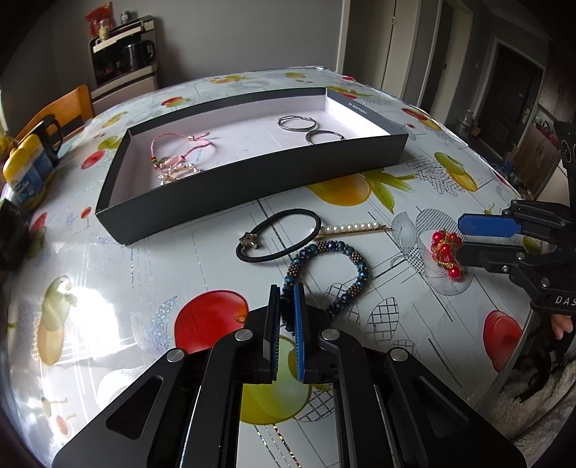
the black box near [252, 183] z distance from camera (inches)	6.5
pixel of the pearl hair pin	[353, 228]
